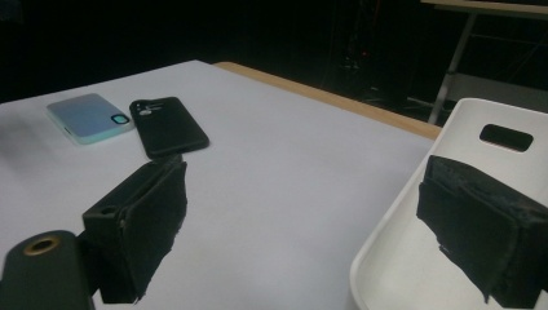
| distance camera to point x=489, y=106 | 271 millimetres. |
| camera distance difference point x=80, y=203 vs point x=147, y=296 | 72 millimetres. |
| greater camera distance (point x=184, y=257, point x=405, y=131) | Point x=405, y=131. |
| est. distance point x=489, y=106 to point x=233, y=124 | 306 millimetres. |
